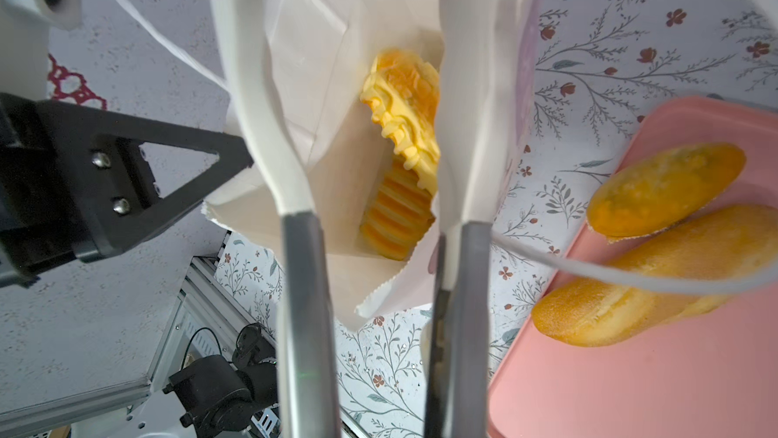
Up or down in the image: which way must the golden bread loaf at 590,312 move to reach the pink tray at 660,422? Down
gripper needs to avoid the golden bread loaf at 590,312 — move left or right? Left
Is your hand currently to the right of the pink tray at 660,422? No
